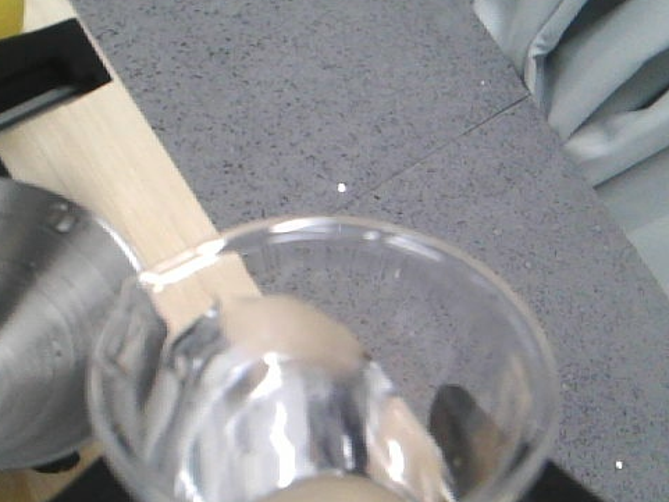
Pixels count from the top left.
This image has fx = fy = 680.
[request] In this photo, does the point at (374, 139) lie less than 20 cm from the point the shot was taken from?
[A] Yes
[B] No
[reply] B
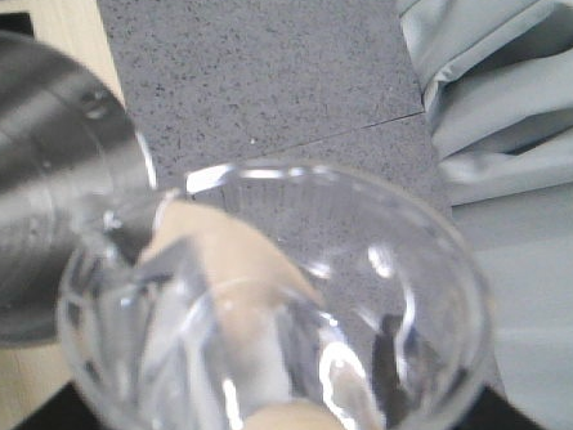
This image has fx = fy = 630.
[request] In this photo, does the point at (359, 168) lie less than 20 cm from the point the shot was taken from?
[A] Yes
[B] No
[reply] B
